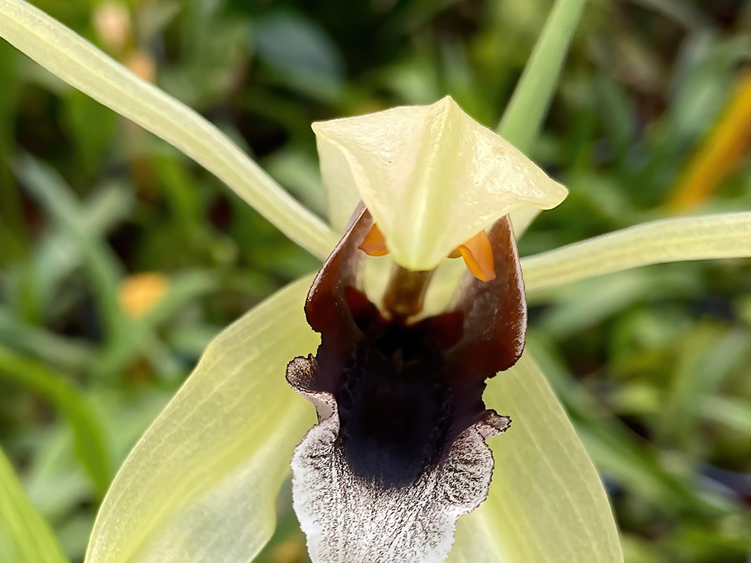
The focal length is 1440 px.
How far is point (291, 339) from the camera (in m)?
0.11
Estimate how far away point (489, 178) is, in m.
0.09
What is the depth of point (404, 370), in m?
0.11
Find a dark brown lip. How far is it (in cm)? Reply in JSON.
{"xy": [408, 357], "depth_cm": 10.7}
